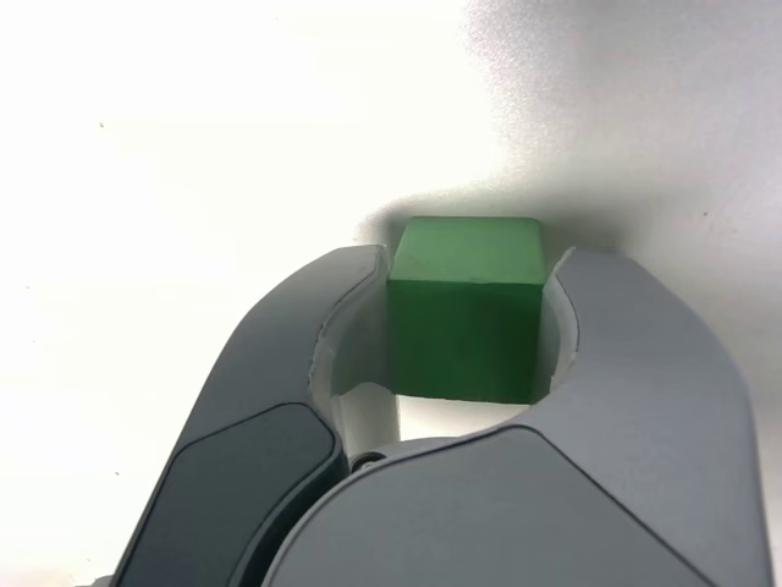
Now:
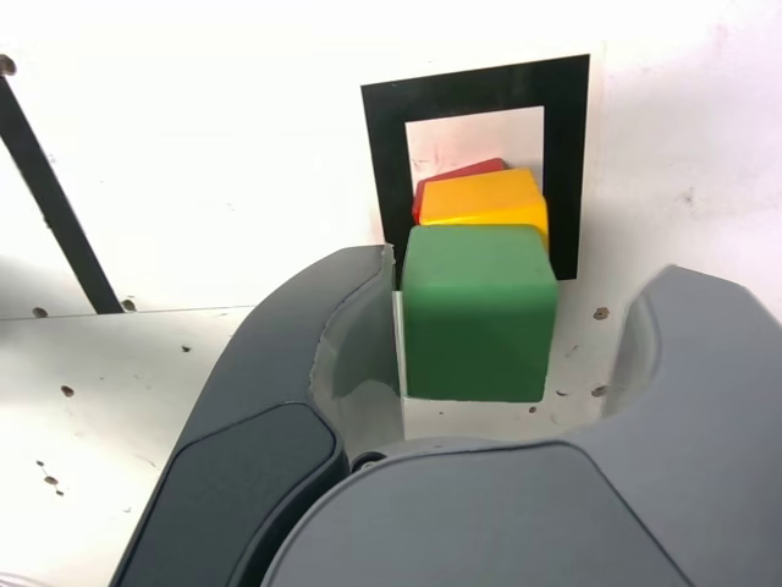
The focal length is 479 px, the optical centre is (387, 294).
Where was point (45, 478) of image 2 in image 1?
out of view
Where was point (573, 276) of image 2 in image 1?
out of view
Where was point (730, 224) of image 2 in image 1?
out of view
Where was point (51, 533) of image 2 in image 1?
out of view
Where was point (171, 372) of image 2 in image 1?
out of view
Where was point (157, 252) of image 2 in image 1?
out of view
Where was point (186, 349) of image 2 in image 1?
out of view
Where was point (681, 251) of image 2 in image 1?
out of view
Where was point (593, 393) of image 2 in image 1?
out of view
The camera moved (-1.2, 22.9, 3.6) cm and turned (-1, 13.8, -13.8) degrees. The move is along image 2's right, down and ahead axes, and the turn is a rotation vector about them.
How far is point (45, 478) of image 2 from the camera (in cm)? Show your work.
Match in image 1: out of view, so can't triangulate
Depth ≈ 39.6 cm
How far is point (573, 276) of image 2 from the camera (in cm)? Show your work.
Match in image 1: out of view, so can't triangulate
Depth ≈ 24.7 cm
